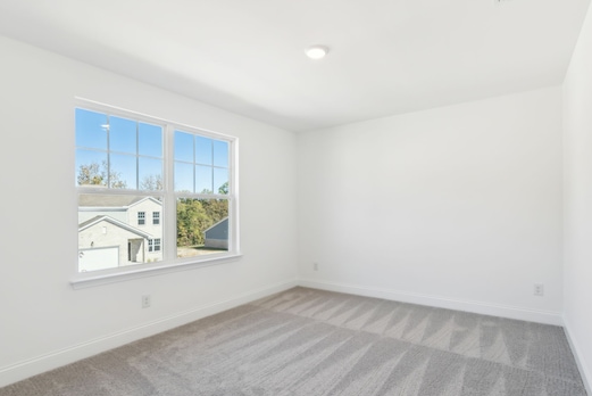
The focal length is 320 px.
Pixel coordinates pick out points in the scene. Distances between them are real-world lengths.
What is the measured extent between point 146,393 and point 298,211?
3396 mm

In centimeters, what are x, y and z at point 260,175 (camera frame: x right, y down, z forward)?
(-49, -30, 452)

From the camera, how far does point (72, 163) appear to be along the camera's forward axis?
2675 mm

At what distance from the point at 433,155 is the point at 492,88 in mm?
940

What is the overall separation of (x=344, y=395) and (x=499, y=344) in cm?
166

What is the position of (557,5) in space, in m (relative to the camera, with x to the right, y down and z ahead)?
(1.63, -1.20, 2.01)

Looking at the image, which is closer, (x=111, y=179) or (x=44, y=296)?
(x=44, y=296)

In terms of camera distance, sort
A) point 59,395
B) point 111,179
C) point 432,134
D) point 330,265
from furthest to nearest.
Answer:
point 330,265 > point 432,134 > point 111,179 > point 59,395

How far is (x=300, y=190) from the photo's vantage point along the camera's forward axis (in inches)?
202

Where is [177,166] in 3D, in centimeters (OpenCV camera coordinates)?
(-129, -33, 356)

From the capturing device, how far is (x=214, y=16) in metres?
2.17

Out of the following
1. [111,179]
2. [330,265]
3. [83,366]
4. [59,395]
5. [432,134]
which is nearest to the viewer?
[59,395]

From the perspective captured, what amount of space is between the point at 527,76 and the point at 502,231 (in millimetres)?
1595

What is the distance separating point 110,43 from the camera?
98.4 inches

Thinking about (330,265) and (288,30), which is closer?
(288,30)

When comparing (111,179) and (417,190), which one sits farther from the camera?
(417,190)

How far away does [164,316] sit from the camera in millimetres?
3223

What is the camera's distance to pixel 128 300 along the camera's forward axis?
9.72 ft

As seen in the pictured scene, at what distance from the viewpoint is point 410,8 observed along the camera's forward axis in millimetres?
2058

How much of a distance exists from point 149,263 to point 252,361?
149 centimetres

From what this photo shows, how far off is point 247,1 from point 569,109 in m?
2.87

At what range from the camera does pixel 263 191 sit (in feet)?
14.9

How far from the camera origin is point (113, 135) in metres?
3.04
